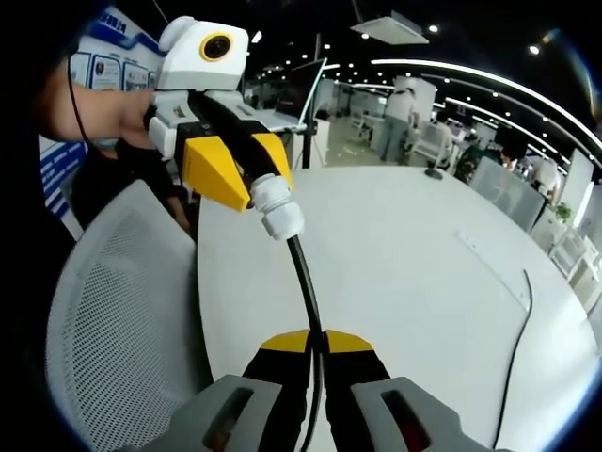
how far apart the point at (343, 309) and the point at (218, 285)
I need it in millimetres. Number only. 183
From this vantage point, how far off is the point at (343, 309)? I need it in millimetres. Number only. 255
Which is the more faraway one, the point at (155, 138) or the point at (452, 138)? point at (452, 138)
How much more remote from the camera is the point at (406, 102) than the point at (218, 285)? I need it in millimetres. Number only. 2395
Who is nearer to the camera, the point at (167, 353) or the point at (346, 160)? point at (167, 353)
Taking depth into account, what's the distance between the point at (346, 160) and the point at (167, 353)? I need it in millimetres. Number only. 3385
What's the 3D distance the point at (406, 102) to the point at (452, 138)? I need it in millimetres. Number only. 1047
